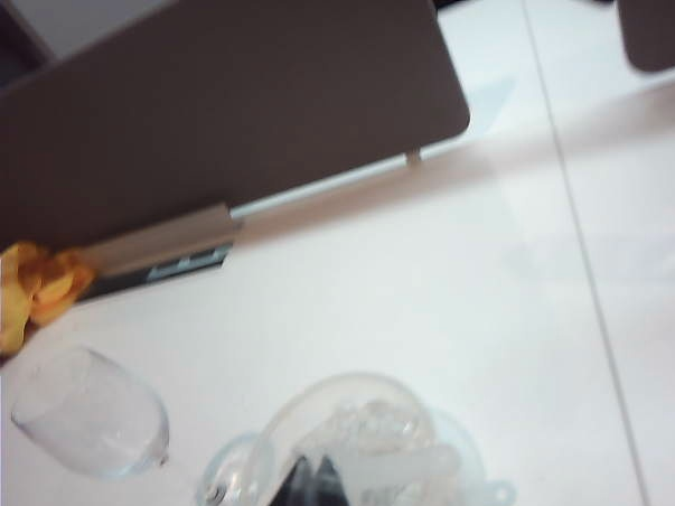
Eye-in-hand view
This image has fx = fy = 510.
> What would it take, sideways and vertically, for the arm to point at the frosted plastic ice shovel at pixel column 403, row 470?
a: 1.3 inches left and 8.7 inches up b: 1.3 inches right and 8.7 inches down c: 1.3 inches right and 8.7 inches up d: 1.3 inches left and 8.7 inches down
b
